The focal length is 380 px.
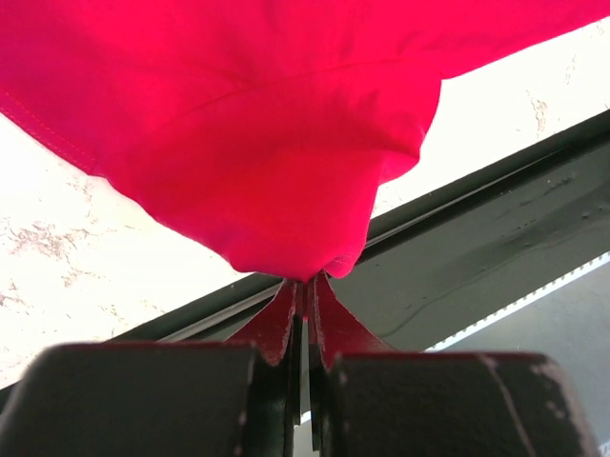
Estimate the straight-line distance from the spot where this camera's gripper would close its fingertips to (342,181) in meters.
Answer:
0.082

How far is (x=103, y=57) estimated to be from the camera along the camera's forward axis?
179 millimetres

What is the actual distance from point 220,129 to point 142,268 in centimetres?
9.9

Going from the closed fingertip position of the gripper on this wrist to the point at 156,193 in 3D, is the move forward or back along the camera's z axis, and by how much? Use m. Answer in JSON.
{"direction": "forward", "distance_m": 0.056}

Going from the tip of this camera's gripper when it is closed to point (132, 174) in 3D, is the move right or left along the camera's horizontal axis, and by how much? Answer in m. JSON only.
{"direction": "left", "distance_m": 0.094}

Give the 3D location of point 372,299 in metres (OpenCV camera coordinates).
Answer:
(0.048, 0.054, 0.290)

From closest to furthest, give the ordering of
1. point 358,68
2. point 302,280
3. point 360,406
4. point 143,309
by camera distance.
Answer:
1. point 360,406
2. point 302,280
3. point 358,68
4. point 143,309

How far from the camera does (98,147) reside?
19.4cm

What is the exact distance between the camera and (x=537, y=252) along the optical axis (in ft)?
1.063

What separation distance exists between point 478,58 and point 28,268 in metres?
0.300

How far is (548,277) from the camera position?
34.1 cm

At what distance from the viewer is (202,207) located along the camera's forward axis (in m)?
0.207

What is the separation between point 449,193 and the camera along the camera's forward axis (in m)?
0.277

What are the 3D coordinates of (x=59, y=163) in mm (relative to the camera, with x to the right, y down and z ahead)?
(-131, -35, 194)

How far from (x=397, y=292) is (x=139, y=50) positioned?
0.235m

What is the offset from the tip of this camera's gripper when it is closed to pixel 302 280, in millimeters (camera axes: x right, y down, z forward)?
(-1, -1, -21)

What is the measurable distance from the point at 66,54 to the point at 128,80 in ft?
0.090

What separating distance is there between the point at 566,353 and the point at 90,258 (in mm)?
460

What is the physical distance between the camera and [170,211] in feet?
0.689

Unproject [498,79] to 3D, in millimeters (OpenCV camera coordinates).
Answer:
(127, -102, 249)

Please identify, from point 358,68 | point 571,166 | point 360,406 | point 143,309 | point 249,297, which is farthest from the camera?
point 571,166

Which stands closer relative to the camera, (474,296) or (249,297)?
(249,297)

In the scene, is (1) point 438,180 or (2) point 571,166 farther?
(2) point 571,166

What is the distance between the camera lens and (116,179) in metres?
0.202

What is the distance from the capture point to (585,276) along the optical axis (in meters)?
0.358

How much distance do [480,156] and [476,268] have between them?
0.310ft

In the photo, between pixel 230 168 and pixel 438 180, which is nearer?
pixel 230 168
